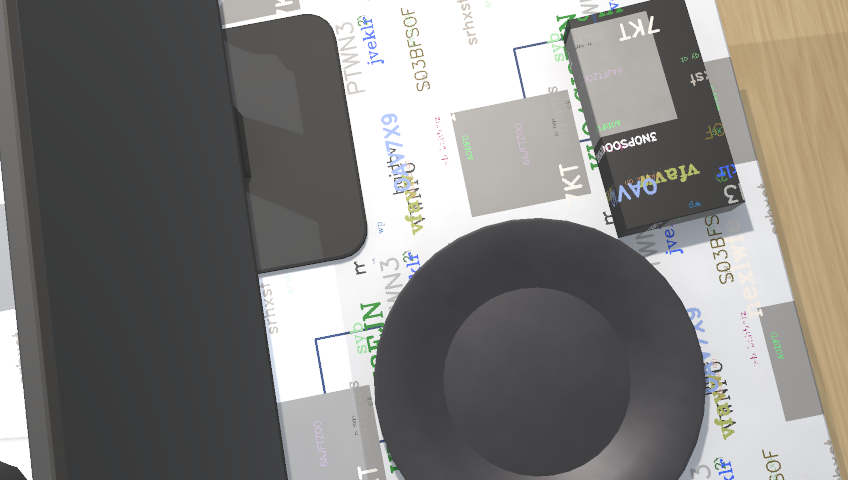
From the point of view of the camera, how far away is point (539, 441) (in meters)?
0.729

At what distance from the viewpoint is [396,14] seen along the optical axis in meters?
0.795

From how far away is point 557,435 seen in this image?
729 mm

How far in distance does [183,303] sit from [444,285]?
0.304 m

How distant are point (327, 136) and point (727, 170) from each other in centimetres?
33.1

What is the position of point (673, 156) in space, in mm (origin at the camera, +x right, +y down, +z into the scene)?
(201, -67, 722)

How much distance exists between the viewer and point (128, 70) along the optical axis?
0.453 m

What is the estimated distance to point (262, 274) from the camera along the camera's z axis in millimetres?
765

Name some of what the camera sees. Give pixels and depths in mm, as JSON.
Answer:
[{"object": "plate", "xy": [539, 361], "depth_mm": 739}, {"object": "monitor", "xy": [163, 225], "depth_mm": 464}]

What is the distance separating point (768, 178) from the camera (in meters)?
1.494

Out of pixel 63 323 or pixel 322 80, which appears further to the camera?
pixel 322 80

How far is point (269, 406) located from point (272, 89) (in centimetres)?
28.8

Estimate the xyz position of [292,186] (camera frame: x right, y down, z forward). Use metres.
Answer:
(-0.112, -0.046, 0.765)

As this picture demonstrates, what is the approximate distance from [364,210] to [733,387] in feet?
1.106

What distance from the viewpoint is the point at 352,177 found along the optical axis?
76.4 centimetres

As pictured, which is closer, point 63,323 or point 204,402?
point 63,323

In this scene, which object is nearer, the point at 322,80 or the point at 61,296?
the point at 61,296

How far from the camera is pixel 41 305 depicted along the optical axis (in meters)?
0.312
